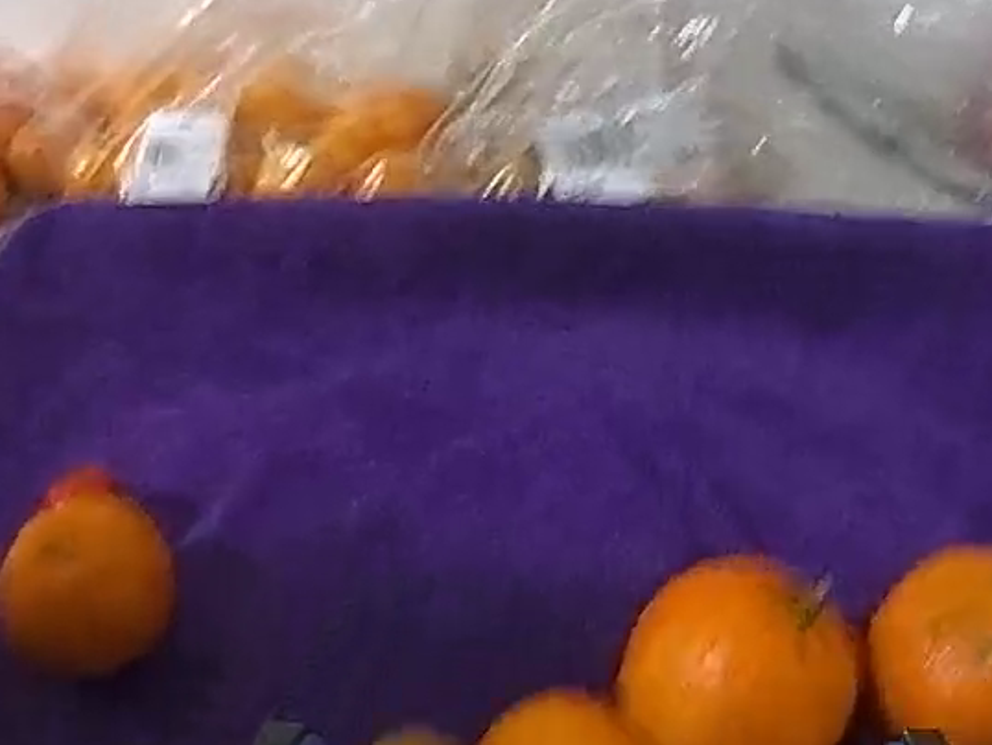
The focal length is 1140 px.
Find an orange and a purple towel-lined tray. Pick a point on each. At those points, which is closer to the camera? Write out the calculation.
Orange: at (738, 668), depth ≈ 19.3 cm
Purple towel-lined tray: at (419, 443), depth ≈ 29.4 cm
Comparison: 19.3 < 29.4
Closer to the camera: orange
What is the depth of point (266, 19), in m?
0.372
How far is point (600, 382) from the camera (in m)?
0.306
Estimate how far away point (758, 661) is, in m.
0.193
